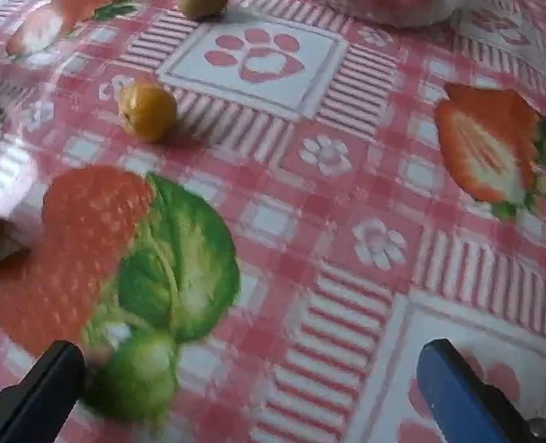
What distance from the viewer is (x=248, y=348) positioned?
0.115 meters

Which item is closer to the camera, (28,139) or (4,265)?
(4,265)

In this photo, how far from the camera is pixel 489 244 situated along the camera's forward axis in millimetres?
136

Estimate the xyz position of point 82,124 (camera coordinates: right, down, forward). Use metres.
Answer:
(-0.082, -0.043, 0.155)

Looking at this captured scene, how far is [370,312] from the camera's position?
0.399ft

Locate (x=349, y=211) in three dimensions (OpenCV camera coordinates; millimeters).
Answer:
(27, -3, 139)

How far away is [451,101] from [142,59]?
0.152 m

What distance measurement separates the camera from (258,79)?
17.1 centimetres

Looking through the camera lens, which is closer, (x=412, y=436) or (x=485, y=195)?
(x=412, y=436)

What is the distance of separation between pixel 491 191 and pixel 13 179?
200 mm

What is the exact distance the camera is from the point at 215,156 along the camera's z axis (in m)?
0.148

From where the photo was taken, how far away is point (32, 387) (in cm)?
7.7

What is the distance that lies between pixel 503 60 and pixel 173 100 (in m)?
0.194

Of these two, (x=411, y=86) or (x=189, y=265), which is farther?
(x=411, y=86)

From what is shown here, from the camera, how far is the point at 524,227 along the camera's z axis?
14.1cm

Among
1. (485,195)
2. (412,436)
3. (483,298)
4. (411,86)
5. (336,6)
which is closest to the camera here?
(412,436)

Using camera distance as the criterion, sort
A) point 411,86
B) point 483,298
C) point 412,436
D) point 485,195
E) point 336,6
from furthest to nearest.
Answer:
point 336,6
point 411,86
point 485,195
point 483,298
point 412,436

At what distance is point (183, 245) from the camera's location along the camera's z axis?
0.130 m

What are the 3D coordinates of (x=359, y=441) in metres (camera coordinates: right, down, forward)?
(0.026, 0.064, 0.102)

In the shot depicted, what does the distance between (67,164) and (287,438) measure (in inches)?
5.11

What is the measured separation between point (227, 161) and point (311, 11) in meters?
0.120

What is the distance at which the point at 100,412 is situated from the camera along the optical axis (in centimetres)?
10.1

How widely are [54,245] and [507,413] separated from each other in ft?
0.483
